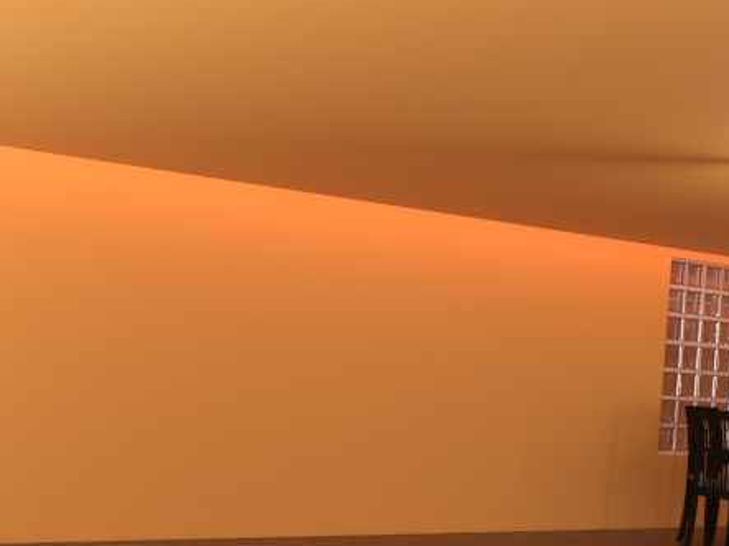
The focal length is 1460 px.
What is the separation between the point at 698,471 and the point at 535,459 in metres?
0.98

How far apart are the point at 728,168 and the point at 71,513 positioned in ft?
10.9

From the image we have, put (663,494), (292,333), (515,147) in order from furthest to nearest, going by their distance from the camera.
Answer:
(663,494) > (292,333) > (515,147)

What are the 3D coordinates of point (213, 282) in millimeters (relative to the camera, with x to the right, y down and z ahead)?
(-743, 45, 7141)

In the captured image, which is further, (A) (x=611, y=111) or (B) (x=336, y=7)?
(A) (x=611, y=111)

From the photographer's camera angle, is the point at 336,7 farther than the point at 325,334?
No

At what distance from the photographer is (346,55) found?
12.3 ft

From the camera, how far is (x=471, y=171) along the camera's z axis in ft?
19.2

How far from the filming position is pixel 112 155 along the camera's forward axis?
239 inches

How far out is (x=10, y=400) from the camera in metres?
6.45

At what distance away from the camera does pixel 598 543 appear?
26.8 feet

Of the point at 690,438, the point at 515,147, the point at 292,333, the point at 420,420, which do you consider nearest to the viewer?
the point at 515,147

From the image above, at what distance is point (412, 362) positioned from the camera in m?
7.96

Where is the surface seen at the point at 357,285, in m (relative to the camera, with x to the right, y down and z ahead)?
(-0.04, 0.07, 7.72)

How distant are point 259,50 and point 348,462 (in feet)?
13.9

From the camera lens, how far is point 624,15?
3169mm

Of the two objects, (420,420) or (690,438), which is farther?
(690,438)

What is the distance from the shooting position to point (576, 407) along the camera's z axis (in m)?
8.79

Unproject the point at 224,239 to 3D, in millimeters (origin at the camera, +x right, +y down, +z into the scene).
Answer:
(-690, -165, 7184)

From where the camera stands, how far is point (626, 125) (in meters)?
4.55

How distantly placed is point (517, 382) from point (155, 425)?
7.99 ft

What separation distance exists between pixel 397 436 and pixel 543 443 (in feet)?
3.74

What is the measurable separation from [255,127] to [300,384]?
8.71 feet
